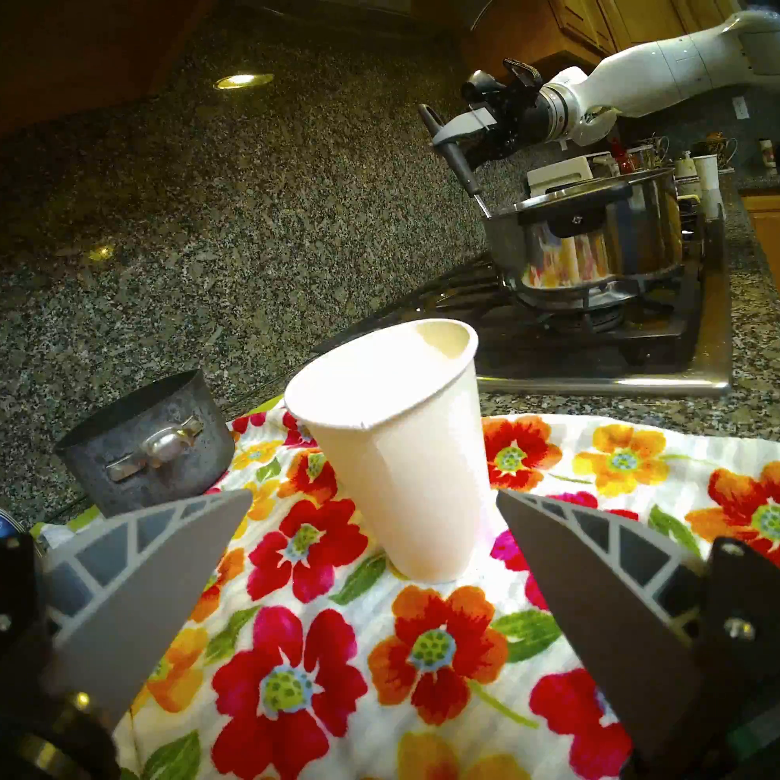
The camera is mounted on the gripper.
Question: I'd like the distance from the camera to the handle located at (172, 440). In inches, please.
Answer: About 12.0 inches

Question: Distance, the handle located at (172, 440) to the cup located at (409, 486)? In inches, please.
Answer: About 9.5 inches

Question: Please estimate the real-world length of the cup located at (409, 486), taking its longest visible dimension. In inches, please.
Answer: About 4.1 inches

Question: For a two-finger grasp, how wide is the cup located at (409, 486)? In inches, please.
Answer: About 2.5 inches

